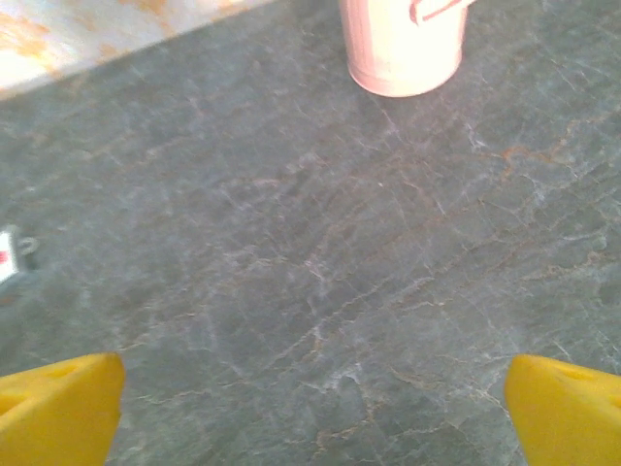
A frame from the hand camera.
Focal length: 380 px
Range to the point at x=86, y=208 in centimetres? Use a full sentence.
Relative to the camera, the point at x=86, y=208 sits at a depth of 31.9 cm.
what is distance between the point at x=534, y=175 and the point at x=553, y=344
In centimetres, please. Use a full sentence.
A straight line from the point at x=534, y=175 to the point at x=553, y=344 would be 10.7 cm long.
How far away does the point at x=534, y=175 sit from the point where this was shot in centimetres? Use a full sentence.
From the lens, the point at x=534, y=175 is about 24.5 cm away.
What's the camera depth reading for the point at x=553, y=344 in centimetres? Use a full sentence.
The distance between the camera and the point at x=553, y=344 comes out to 20.1 cm.
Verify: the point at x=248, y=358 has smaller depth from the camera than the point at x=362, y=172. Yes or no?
Yes.
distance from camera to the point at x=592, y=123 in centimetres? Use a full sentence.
The point at x=592, y=123 appears at a camera distance of 25.2 cm.
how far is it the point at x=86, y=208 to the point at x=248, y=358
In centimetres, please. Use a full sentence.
The actual distance between the point at x=86, y=208 and the point at x=248, y=358 is close to 20.1 cm.
